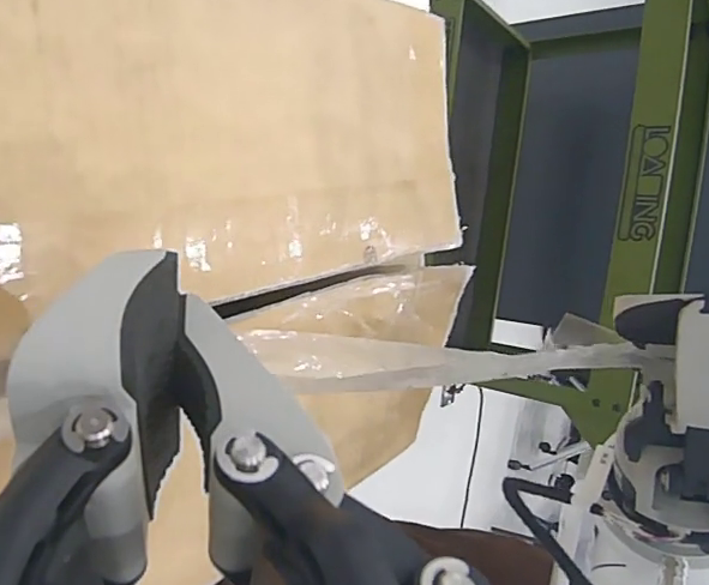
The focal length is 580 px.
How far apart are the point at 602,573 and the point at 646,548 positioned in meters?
0.052

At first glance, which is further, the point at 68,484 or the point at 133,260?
the point at 133,260

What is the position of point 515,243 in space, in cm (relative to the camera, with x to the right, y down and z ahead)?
(32.5, -10.1, 134.5)

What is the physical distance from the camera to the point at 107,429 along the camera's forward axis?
0.078 m

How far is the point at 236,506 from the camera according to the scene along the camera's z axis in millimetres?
81

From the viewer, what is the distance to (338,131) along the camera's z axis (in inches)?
9.76

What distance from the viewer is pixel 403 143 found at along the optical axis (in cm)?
29.2

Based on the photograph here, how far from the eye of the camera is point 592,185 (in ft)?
4.143

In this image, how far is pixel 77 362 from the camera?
9.0 centimetres

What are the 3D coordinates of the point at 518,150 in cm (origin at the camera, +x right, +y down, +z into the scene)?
(32.5, -29.0, 131.2)

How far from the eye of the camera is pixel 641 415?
0.260 meters

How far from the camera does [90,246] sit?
150 mm

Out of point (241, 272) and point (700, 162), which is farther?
point (700, 162)

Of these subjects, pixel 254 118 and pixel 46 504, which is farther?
pixel 254 118

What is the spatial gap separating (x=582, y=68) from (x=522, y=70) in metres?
0.105

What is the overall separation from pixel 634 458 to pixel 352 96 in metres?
0.188

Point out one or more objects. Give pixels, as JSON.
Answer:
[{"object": "clear tape strip", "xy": [488, 366]}]

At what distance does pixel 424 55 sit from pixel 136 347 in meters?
0.252
